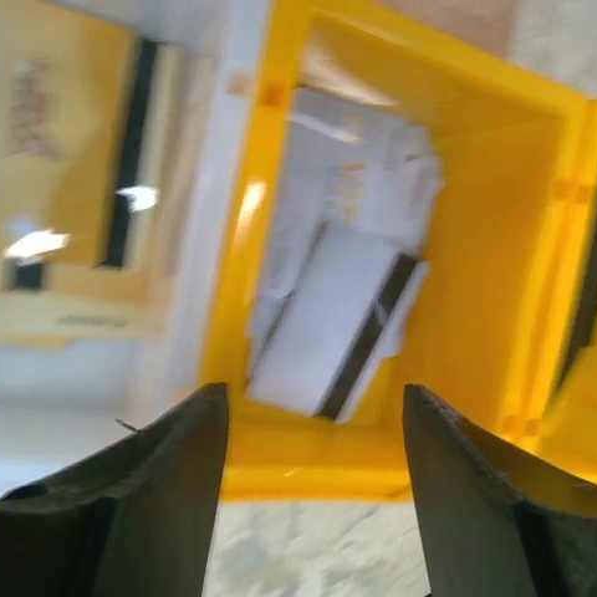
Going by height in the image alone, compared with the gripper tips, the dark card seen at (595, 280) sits higher.
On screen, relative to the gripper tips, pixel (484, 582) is lower.
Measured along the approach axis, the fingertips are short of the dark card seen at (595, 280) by 13 centimetres.
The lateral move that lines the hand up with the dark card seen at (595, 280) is 15 centimetres to the right.
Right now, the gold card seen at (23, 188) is 13 centimetres from the gripper tips.
